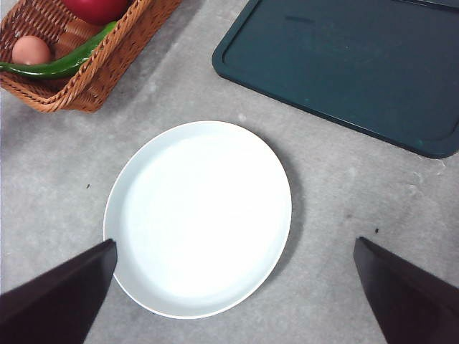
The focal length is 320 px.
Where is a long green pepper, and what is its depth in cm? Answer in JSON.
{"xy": [61, 64], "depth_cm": 39.9}
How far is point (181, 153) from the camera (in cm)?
34.0
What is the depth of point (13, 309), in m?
0.075
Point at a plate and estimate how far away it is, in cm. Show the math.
Pixel: (197, 218)
Opposite edges: (174, 128), (223, 311)
Size in the image = √((223 − 174)² + (311 − 128)²) = 189 px
Physical size ≈ 18.4 cm
Depth = focal length × physical size ÷ size in the image = 320 × 18.4 ÷ 189 = 31.2 cm
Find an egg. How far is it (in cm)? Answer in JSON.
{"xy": [31, 50], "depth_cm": 41.6}
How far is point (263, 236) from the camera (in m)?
0.287
